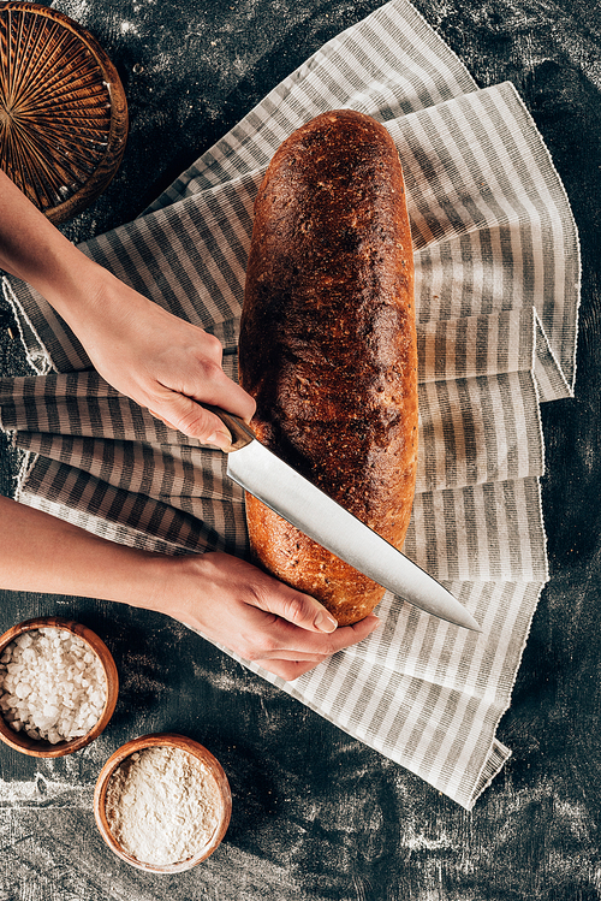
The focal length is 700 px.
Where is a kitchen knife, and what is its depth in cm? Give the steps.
Position in the image: (334, 525)
Opposite edges: (207, 407), (478, 630)
Apparent size = sqrt((478 - 207)^2 + (630 - 407)^2) = 351 px
Physical size: about 22.5 cm
Distance from the camera = focal length * physical size / apparent size = 700 * 22.5 / 351 = 44.9 cm
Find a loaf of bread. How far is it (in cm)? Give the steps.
Position in the image: (333, 344)
Opposite edges: (333, 113), (340, 622)
Apparent size = sqrt((340 - 333)^2 + (622 - 113)^2) = 509 px
Physical size: about 35.0 cm
Distance from the camera = focal length * physical size / apparent size = 700 * 35.0 / 509 = 48.1 cm
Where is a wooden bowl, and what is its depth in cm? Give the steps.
Position in the image: (208, 772)
Opposite edges: (94, 799), (231, 795)
Apparent size = sqrt((231 - 94)^2 + (799 - 795)^2) = 137 px
Physical size: about 11.2 cm
Distance from the camera = focal length * physical size / apparent size = 700 * 11.2 / 137 = 57.2 cm
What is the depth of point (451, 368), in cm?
55.8
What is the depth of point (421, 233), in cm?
56.0
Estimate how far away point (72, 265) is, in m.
0.443
